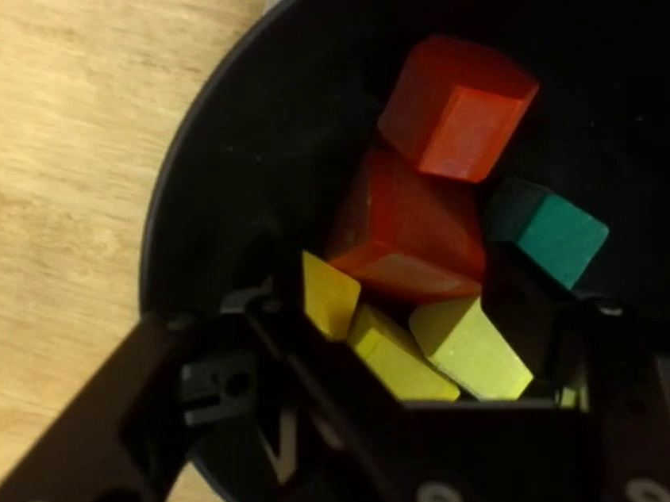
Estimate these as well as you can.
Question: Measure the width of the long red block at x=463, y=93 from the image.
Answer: 3.4cm

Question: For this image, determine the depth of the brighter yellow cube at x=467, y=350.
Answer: 16.5cm

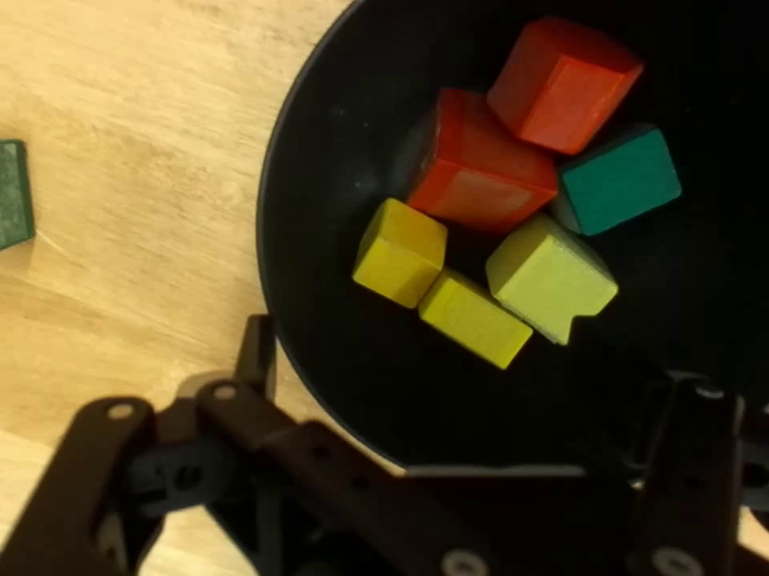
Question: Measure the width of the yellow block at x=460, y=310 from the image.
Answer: 1.8cm

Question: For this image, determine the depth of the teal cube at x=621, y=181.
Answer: 18.2cm

